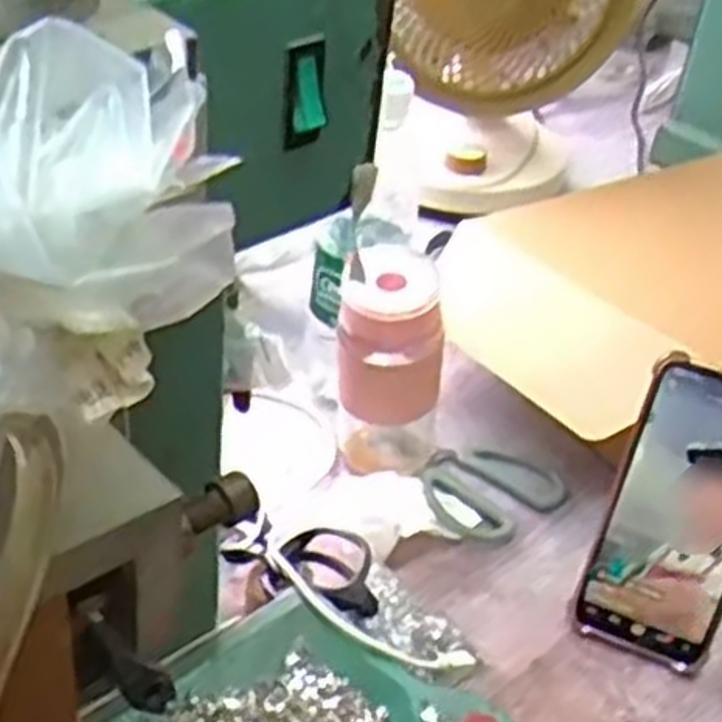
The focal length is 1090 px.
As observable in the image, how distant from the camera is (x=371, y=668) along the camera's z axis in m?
0.510

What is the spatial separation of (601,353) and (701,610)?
176 mm

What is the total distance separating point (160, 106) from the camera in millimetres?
127

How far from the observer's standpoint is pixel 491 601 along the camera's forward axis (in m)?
0.649

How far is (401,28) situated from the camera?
985 millimetres

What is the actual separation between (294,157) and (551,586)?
0.410 m

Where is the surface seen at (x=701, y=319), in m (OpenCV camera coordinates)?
(0.372, -0.044, 1.214)

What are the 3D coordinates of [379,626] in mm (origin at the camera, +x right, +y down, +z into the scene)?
(10, 144, 579)

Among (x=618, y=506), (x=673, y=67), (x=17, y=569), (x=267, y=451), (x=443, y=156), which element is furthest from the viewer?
(x=673, y=67)

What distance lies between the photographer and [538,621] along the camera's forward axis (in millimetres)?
639

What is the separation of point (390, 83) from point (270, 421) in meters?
0.248

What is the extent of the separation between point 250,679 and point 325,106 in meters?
0.289

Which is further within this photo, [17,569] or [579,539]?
[579,539]

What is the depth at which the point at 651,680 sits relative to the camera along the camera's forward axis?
611mm

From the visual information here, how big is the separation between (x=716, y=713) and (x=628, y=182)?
702 millimetres

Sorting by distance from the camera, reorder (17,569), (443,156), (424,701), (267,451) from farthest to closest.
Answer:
(443,156), (267,451), (424,701), (17,569)

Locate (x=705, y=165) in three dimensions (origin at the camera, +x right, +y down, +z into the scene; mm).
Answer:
(342, -193, 1116)

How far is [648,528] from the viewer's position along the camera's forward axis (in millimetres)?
611

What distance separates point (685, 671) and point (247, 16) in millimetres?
473

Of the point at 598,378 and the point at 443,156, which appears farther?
the point at 443,156

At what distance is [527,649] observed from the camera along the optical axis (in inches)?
24.44

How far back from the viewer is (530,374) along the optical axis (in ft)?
2.361

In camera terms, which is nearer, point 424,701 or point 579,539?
point 424,701
